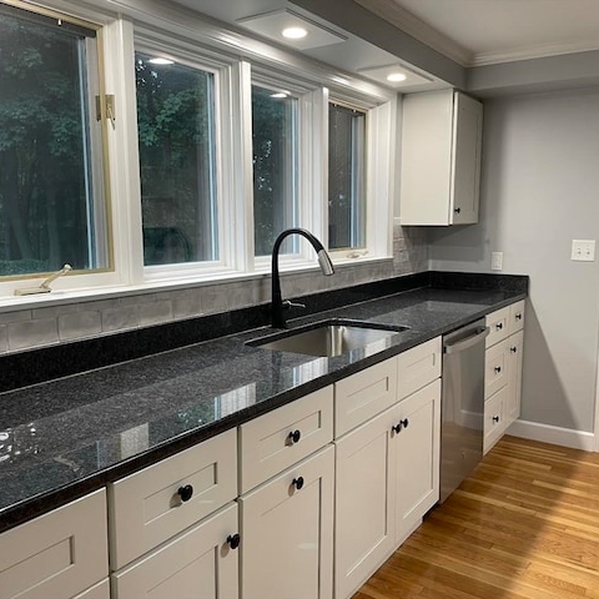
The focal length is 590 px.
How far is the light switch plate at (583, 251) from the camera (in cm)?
348.0
